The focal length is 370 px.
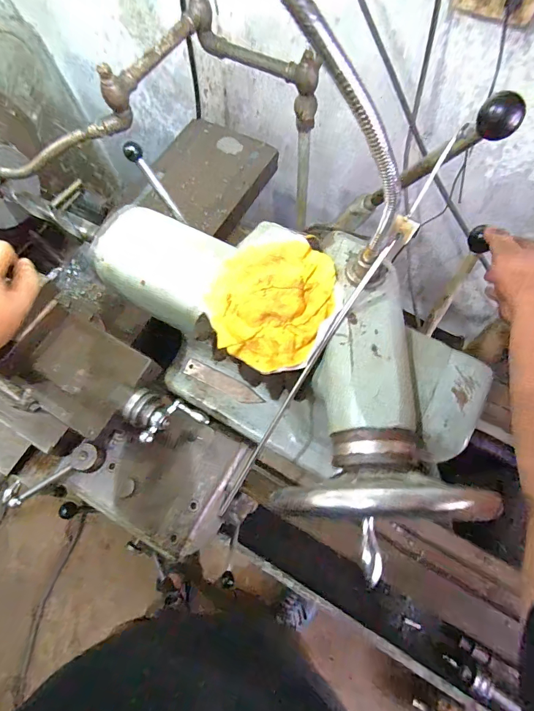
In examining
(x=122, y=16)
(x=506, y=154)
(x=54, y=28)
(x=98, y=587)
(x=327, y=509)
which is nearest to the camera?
(x=327, y=509)

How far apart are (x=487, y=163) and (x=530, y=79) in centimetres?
17.5

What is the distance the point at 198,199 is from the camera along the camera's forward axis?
0.731 metres

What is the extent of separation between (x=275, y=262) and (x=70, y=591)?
1.352m

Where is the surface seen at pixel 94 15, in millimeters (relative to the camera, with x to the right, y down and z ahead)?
(-471, -930, 1022)

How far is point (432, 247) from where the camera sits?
1064 millimetres

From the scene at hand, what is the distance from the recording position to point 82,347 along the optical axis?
0.555 metres

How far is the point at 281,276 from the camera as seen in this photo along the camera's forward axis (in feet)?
1.375

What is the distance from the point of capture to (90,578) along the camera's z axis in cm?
125.2

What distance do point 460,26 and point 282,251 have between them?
1.925ft

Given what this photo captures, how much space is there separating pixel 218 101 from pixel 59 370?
0.919 m

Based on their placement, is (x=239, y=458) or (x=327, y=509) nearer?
(x=327, y=509)

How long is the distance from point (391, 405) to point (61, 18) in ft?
4.706

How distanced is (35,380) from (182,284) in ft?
0.929

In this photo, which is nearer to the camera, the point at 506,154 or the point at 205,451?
the point at 205,451

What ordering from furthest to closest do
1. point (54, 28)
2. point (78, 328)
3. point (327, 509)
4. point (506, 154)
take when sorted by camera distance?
point (54, 28) → point (506, 154) → point (78, 328) → point (327, 509)

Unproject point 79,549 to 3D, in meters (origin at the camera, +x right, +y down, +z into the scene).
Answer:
(-0.637, 0.662, 1.272)

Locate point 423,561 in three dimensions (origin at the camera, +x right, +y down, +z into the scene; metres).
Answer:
(0.237, 0.312, 0.566)

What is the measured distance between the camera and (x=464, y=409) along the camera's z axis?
38.0 centimetres

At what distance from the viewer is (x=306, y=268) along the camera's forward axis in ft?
1.373

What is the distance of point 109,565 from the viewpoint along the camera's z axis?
4.210 feet

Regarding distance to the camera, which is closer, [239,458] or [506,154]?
[239,458]

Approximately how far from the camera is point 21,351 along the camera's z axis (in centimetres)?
55.6
